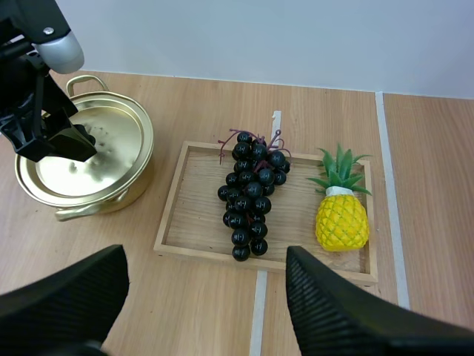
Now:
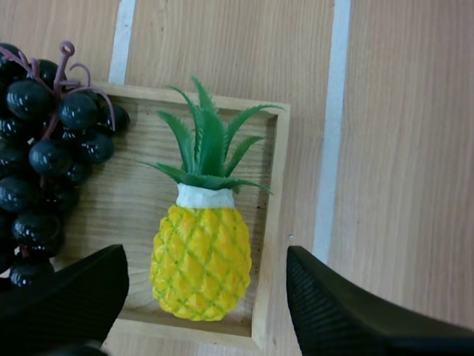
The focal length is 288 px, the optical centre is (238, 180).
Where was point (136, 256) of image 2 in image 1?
[294, 237]
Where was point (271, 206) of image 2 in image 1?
[368, 206]
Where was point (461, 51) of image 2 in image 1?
[445, 142]
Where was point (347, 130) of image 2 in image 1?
[397, 177]
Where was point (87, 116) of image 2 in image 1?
[282, 159]
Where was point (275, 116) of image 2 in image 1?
[362, 166]
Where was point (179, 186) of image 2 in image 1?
[329, 188]
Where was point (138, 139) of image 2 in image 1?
[291, 178]
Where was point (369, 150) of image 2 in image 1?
[410, 186]
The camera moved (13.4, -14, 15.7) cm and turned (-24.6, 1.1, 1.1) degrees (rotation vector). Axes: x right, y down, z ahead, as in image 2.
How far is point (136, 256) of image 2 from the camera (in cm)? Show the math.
In image 1: (294, 237)
Lens distortion: small
Corrected for the turn = (294, 237) rotated by (24.6, -1.1, -1.1) degrees = (289, 110)
Disparity in x = 289 - 136 = 153 px
Pixels from centre = 289 - 238 = 51 px
Depth = (focal length × move right - pixels from centre × move ahead) / disparity = (288 × 13.4 - 51 × 15.7) / 153 = (3859.2 - 800.7) / 153 = 3058.5 / 153 = 20.0 cm
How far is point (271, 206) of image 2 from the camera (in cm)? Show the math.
In image 1: (368, 206)
Lens distortion: small
Corrected for the turn = (368, 206) rotated by (24.6, -1.1, -1.1) degrees = (368, 76)
Disparity in y = 76 - 206 = -130 px
Pixels from centre = 76 - 180 = -104 px
Depth = (focal length × move down - pixels from centre × move ahead) / disparity = (288 × (-14) - (-104) × 15.7) / (-130) = (-4032 - (-1632.8)) / (-130) = -2399.2 / (-130) = 18.5 cm
